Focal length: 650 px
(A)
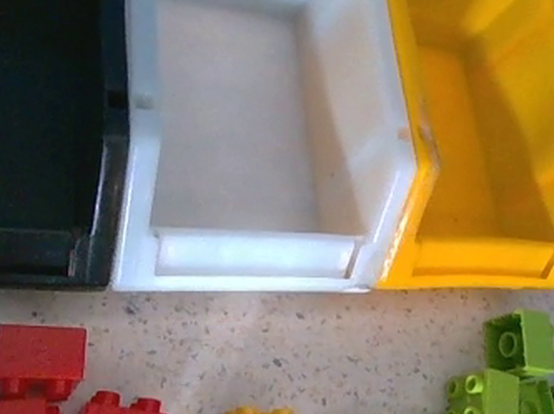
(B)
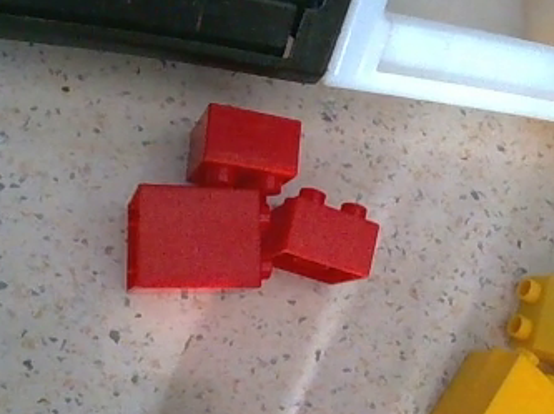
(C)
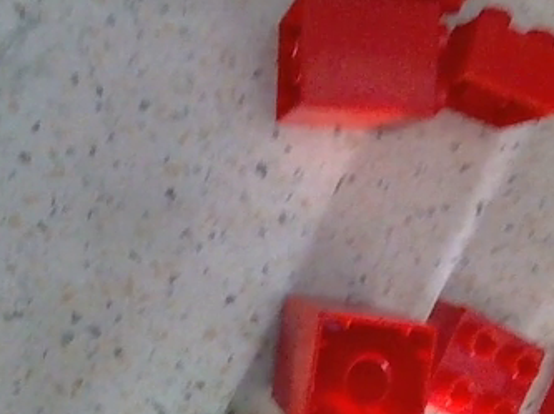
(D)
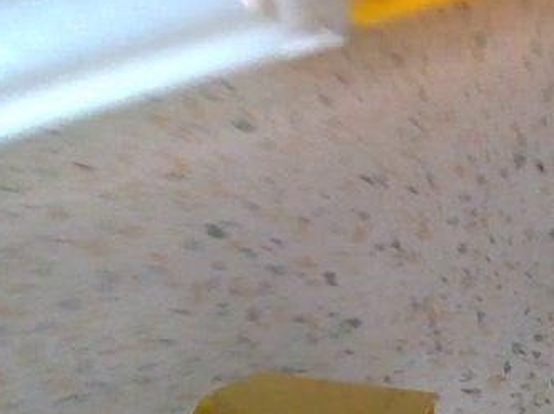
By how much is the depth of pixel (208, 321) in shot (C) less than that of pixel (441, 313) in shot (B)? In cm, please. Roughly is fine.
6 cm

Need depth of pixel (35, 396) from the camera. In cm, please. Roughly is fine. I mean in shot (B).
approx. 21 cm

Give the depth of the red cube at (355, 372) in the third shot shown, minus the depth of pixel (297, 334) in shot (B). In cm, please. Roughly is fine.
-8 cm

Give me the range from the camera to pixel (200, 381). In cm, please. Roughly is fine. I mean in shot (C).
approx. 19 cm

